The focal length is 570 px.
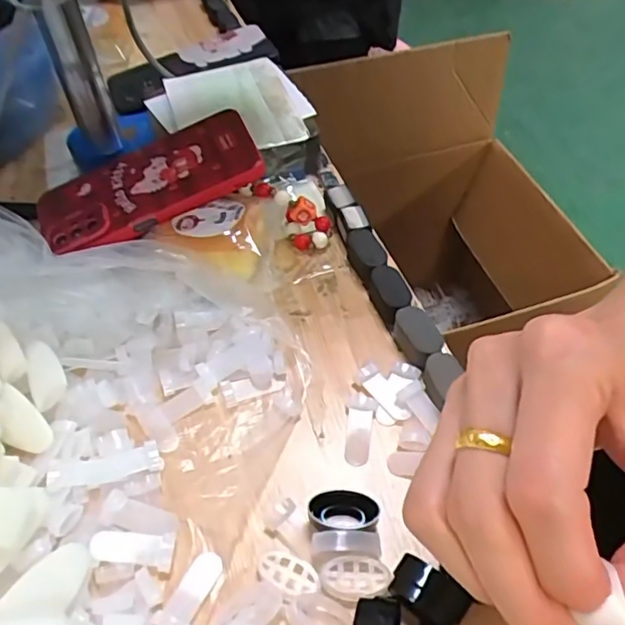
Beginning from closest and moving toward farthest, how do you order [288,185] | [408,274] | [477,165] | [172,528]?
[172,528] → [288,185] → [477,165] → [408,274]

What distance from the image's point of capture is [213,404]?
332 millimetres

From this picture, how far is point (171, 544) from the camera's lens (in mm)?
279

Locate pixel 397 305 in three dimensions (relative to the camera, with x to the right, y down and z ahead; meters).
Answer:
(0.053, -0.005, 0.356)

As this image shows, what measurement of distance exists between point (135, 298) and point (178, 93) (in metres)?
0.230

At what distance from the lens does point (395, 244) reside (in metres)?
1.091

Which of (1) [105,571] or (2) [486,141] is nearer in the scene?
(1) [105,571]

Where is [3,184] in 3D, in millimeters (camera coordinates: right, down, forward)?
(-254, -105, 468)

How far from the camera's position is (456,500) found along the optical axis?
157 millimetres

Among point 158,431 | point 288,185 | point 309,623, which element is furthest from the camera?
point 288,185

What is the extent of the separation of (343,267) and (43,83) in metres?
0.302

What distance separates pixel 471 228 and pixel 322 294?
0.637 meters

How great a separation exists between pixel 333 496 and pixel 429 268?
94.8cm

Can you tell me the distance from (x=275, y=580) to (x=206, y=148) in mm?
284

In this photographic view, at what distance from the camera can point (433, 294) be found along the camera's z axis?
4.032ft

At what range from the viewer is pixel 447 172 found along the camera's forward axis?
1005mm

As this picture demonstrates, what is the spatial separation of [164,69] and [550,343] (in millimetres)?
442

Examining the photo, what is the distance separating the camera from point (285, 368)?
1.130 ft

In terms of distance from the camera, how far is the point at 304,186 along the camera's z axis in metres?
0.453

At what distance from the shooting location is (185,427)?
324 millimetres

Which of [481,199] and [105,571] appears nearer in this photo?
[105,571]

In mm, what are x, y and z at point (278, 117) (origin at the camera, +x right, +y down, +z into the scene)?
(-27, -156, 456)

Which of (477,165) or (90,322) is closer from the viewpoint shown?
(90,322)
